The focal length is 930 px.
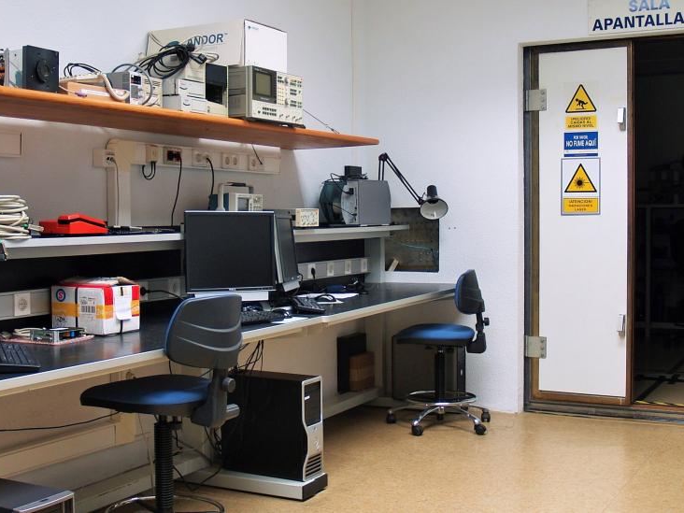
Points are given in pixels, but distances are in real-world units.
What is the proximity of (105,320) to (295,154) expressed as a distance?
204 cm

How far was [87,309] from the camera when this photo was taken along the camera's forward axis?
322cm

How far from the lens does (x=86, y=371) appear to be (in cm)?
264

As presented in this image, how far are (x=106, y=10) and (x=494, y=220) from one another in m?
2.56

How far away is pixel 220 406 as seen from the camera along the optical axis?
308cm

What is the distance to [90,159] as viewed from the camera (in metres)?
3.63

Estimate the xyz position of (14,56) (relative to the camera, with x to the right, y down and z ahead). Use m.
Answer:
(-1.05, -0.64, 2.97)

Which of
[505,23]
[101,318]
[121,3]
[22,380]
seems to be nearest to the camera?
[22,380]

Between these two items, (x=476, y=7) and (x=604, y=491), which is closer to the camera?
(x=604, y=491)

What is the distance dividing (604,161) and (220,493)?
2769 mm

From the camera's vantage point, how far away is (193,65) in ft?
11.9

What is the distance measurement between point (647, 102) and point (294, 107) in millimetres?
5570

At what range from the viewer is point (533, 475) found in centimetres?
409

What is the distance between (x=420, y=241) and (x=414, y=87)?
3.00ft

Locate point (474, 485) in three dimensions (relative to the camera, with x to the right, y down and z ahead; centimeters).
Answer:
(56, 96, 394)

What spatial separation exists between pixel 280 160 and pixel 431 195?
36.6 inches

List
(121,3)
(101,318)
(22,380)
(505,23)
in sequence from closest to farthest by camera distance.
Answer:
(22,380), (101,318), (121,3), (505,23)

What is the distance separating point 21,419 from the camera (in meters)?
3.36

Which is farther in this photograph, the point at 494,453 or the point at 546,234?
the point at 546,234

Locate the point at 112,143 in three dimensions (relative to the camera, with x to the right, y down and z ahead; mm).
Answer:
(-909, -448, 3670)

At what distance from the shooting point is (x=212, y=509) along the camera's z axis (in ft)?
11.7

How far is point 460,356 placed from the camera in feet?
17.4

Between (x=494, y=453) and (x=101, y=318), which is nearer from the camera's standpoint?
(x=101, y=318)
